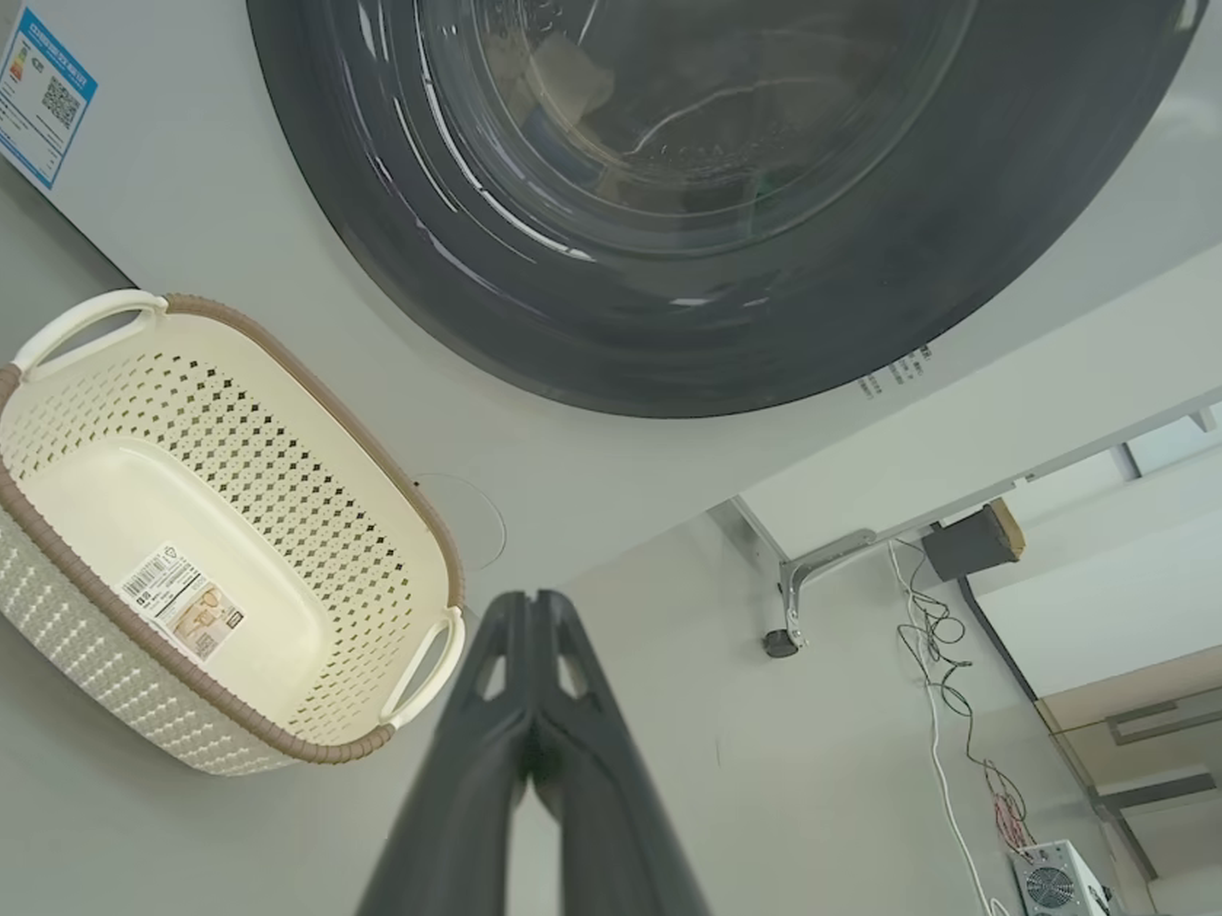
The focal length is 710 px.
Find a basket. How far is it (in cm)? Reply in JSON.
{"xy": [251, 452], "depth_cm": 54.1}
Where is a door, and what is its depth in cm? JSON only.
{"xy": [469, 293], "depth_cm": 46.6}
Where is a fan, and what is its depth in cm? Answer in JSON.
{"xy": [1050, 886], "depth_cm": 201.2}
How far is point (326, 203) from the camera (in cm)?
45.8
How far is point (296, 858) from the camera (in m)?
0.49
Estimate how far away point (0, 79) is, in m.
0.50
